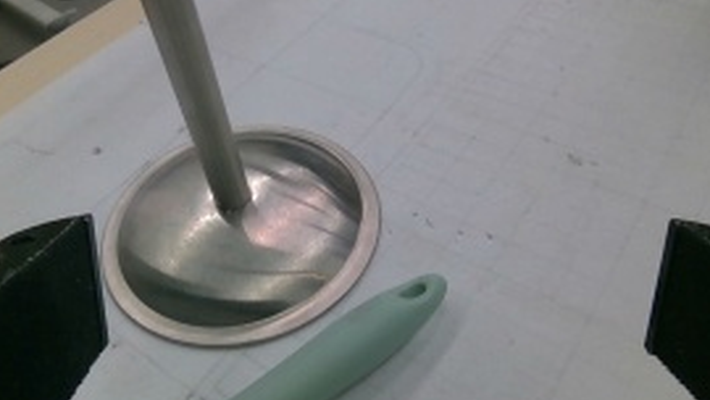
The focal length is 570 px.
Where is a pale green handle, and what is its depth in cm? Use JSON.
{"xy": [369, 332], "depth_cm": 23.2}
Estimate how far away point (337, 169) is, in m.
0.320
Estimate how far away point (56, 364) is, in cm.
7.9
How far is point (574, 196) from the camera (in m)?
0.294
